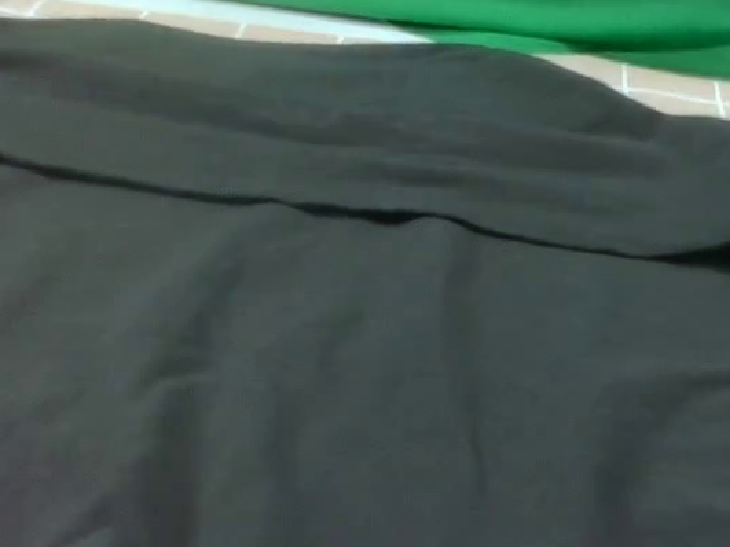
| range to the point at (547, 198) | 49.2 cm |
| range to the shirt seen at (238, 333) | 41.8 cm |
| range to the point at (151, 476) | 36.2 cm |
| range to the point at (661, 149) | 51.7 cm |
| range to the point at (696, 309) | 43.8 cm |
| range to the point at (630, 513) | 35.4 cm |
